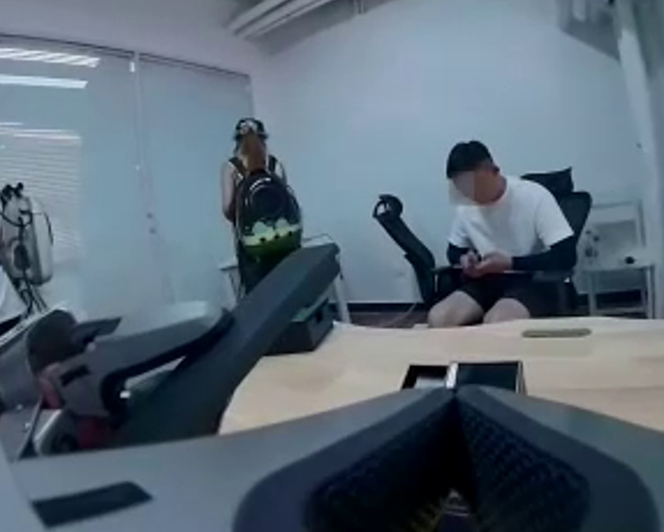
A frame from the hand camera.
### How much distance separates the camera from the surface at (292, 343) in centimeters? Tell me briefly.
Close to 70 cm.

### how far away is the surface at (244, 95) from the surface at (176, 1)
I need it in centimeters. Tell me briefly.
They're about 101 cm apart.

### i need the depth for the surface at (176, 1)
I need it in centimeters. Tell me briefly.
Looks like 256 cm.

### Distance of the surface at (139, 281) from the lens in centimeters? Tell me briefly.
Approximately 261 cm.

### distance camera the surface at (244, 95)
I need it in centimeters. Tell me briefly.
Around 312 cm.

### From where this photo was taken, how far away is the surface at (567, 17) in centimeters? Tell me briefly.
I'd say 144 cm.

